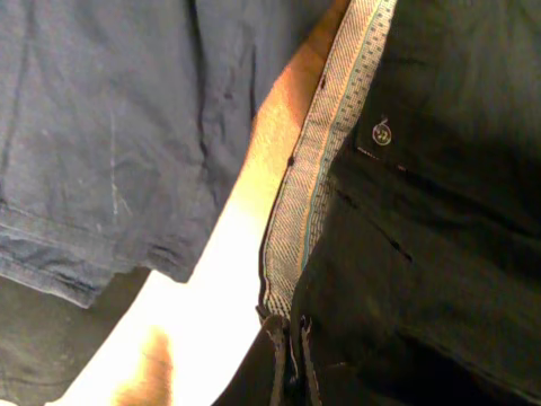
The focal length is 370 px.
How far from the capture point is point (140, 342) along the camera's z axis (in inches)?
11.79

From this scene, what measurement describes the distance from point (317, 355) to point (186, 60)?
0.189m

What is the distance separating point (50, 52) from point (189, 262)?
153 mm

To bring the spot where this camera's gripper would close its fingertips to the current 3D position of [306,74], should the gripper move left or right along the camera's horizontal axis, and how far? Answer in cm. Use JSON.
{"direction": "right", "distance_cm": 2.0}

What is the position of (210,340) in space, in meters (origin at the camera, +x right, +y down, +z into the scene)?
(-0.049, 0.112, 0.303)

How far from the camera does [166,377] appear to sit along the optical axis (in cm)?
30.8

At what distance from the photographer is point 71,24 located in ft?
0.687

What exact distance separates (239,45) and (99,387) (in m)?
0.288

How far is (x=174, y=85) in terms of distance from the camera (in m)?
0.219

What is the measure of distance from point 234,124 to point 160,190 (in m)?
0.066

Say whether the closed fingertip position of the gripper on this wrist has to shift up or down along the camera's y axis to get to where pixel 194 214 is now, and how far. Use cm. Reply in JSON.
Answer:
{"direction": "up", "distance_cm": 2.6}

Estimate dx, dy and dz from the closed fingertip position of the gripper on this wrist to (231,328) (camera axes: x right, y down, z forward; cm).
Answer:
(-3.7, 6.9, 20.7)

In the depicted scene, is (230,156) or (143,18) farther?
(230,156)

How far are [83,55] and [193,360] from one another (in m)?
0.237

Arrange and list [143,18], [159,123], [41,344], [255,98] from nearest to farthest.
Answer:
1. [143,18]
2. [159,123]
3. [255,98]
4. [41,344]

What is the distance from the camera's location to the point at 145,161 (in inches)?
9.53

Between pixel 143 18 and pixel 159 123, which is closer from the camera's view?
pixel 143 18

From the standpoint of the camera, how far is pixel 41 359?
0.905 feet

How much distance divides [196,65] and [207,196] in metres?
0.083

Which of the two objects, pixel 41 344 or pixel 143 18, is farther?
pixel 41 344

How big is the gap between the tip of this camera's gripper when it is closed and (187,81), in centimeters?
17.0

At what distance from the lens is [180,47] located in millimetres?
211

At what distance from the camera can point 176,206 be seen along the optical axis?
0.252 m

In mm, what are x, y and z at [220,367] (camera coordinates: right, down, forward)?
(-42, 138, 309)

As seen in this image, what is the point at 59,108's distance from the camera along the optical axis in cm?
23.0

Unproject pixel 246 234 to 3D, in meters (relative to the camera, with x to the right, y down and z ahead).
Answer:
(-0.018, 0.024, 0.284)

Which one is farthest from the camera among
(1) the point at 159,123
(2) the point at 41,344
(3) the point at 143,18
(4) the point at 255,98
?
(2) the point at 41,344
